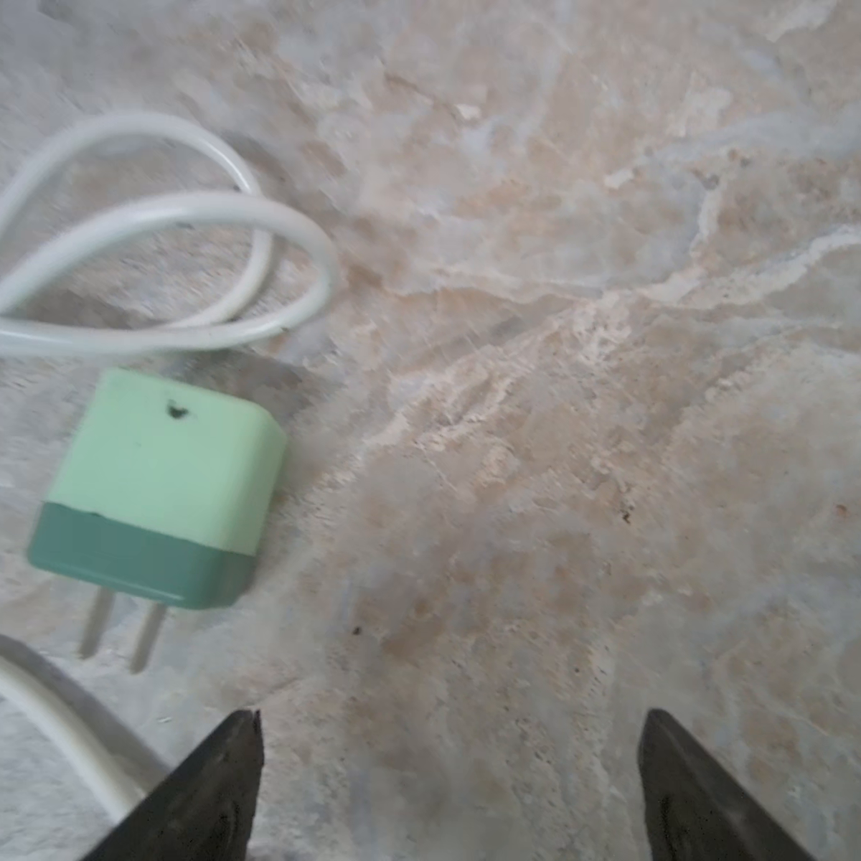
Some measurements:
[request] Which way is the loose green plug located at (x=158, y=488), left or right of the gripper jaws? Tell me briefly.
[reply] Going by the photo, left.
[request] In the robot's wrist image, does the tool tip move up or down to aim at the loose green plug located at (x=158, y=488)? Tell me briefly.
[reply] Up in the wrist-cam view.
[request] Where along the depth axis is the loose green plug located at (x=158, y=488), counting from the camera? A rough figure will do. Tell me briefly.
[reply] The depth is 0.11 meters.
